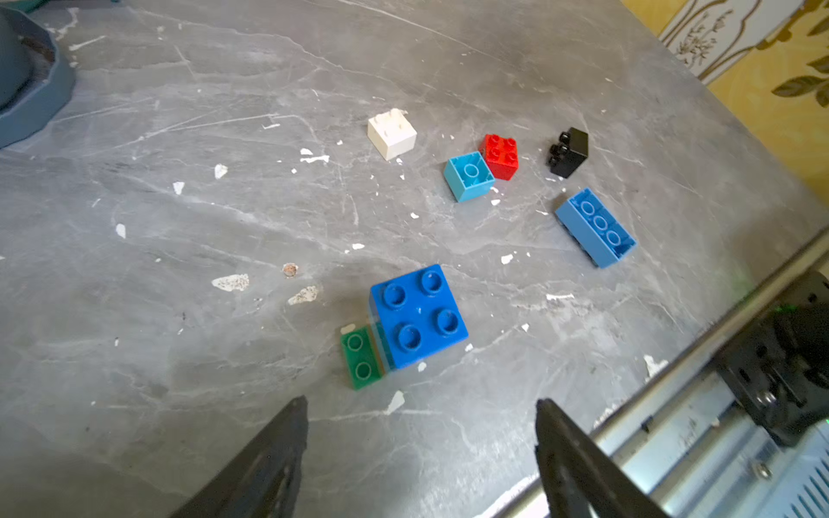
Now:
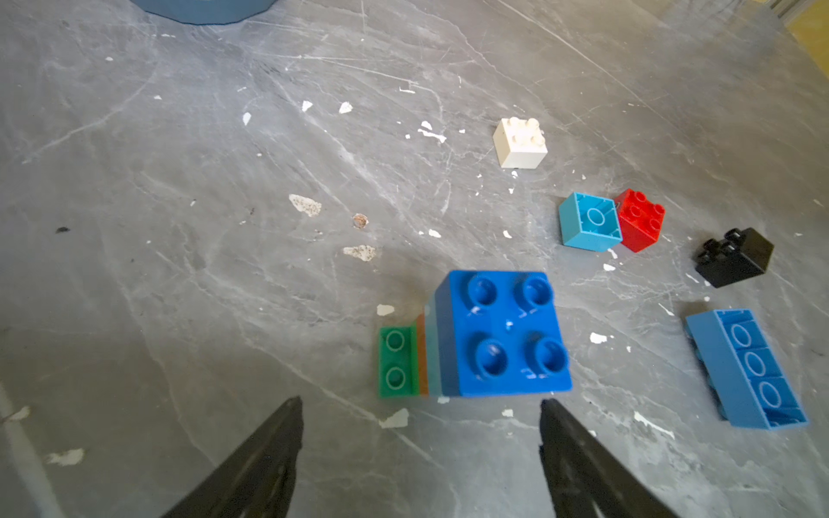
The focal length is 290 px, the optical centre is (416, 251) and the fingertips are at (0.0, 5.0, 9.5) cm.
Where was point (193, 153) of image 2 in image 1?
[84, 295]
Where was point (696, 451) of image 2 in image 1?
[588, 297]
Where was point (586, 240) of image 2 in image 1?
[472, 191]
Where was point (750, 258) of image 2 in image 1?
[576, 151]
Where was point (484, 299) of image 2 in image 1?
[398, 300]
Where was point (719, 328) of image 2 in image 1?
[574, 210]
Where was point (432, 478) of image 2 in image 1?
[438, 422]
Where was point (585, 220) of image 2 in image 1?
[465, 177]
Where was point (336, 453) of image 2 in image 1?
[363, 454]
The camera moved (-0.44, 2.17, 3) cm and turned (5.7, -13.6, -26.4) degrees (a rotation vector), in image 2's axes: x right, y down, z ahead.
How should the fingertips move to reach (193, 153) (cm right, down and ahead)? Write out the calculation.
Same point in image 1: (84, 295)
Lens distortion: small, but non-square pixels can throw off triangulation
Depth by eye ≈ 19.0 cm
Right of the camera ≈ -14.7 cm
Down from the camera ≈ -6.0 cm
Offset = (right, down, depth) − fingertips = (-14.7, -6.0, 19.0) − (0.0, 5.0, 9.5) = (-14.7, -11.0, 9.5) cm
If I closed now, would that point be between the fingertips? no
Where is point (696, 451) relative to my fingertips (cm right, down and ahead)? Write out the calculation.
Same point in image 1: (588, 297)
Lens distortion: small
Corrected for the turn = (588, 297) rotated by (-5.7, 13.6, 26.4) degrees = (647, 445)
Parallax in x = 647 − 696 = -49 px
Pixels from centre = 647 − 416 = 231 px
Depth = (focal length × move right − pixels from centre × move ahead) ÷ parallax = (290 × (-0.44) − 231 × 3) ÷ (-49) = (-127.6 − 693) ÷ (-49) = -820.6 ÷ (-49) = 16.7 cm
Right of the camera ≈ 16.2 cm
Down from the camera ≈ 10.8 cm
Offset = (right, down, depth) − fingertips = (16.2, 10.8, 16.7) − (0.0, 5.0, 9.5) = (16.2, 5.8, 7.2) cm
If I closed now, would that point be between the fingertips? no
